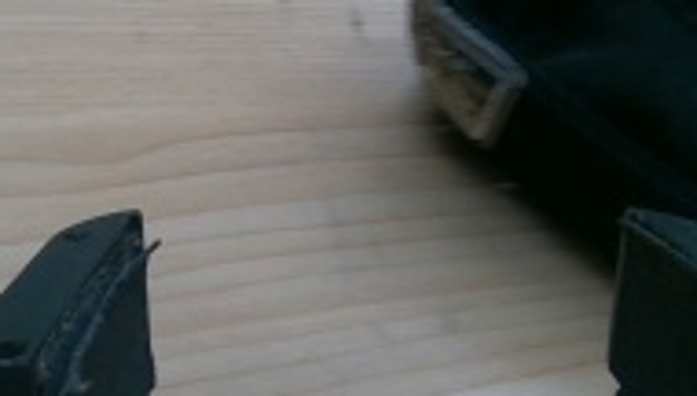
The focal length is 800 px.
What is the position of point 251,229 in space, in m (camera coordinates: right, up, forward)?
(-0.023, -0.007, 0.184)

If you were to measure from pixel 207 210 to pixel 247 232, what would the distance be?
0.011m

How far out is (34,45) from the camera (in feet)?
0.681

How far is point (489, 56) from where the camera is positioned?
15.9 centimetres

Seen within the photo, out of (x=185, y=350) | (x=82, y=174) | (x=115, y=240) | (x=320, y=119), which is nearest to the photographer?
(x=115, y=240)

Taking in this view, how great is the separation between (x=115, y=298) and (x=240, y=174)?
111mm

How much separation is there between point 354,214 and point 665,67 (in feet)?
0.275

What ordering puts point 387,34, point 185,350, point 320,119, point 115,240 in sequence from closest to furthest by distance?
point 115,240, point 185,350, point 320,119, point 387,34

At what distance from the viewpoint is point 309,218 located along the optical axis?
19.0 cm

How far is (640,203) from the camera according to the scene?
166 mm

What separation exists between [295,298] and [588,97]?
3.42 inches

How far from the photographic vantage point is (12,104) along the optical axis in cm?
19.4

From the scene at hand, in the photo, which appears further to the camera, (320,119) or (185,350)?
(320,119)

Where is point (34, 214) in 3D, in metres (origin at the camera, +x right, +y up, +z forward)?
(-0.071, -0.004, 0.176)

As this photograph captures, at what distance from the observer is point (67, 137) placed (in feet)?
0.625

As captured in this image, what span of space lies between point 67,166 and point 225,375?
6.5 centimetres

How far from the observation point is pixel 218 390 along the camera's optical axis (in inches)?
6.25

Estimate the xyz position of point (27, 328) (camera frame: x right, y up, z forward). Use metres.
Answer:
(-0.029, -0.012, 0.070)

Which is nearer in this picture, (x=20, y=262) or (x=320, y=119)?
(x=20, y=262)

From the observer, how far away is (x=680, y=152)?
18.7 cm

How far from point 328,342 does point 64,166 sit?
0.075 m

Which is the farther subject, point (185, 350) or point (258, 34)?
point (258, 34)

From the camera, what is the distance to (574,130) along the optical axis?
0.528 ft
